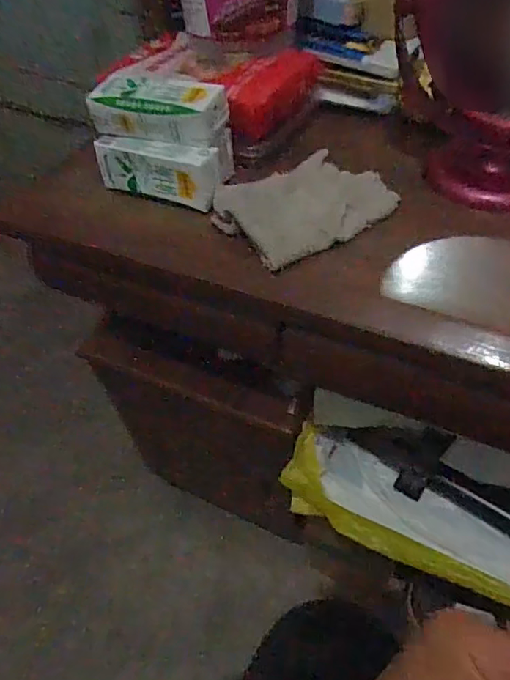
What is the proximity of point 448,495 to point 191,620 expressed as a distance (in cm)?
50.5

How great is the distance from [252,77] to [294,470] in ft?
1.416

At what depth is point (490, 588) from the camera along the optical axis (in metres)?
0.573

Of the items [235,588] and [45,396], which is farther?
[235,588]

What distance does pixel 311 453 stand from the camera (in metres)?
0.625

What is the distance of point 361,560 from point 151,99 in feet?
2.485

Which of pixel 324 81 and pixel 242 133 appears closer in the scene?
pixel 242 133

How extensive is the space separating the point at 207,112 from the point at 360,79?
0.235 m

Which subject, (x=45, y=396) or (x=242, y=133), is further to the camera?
(x=45, y=396)

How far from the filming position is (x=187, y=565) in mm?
885

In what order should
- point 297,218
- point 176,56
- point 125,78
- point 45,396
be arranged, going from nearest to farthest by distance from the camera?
point 297,218 → point 125,78 → point 176,56 → point 45,396

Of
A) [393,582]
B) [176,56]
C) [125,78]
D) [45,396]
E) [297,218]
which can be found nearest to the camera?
[297,218]

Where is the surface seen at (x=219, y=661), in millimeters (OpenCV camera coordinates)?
(-58, 520, 858)

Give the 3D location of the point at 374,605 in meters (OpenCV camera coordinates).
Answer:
(0.192, 0.425, 0.848)

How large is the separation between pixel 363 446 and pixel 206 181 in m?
0.356

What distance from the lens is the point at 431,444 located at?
61.8 cm

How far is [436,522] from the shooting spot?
60.3cm

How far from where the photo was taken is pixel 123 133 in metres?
0.491

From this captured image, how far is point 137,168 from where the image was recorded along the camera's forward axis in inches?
19.41

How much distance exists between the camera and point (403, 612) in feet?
2.720

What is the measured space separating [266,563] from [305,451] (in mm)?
372

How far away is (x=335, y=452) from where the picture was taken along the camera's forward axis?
629 millimetres

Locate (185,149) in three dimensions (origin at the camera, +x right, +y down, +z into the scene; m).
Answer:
(-0.062, -0.170, 0.473)
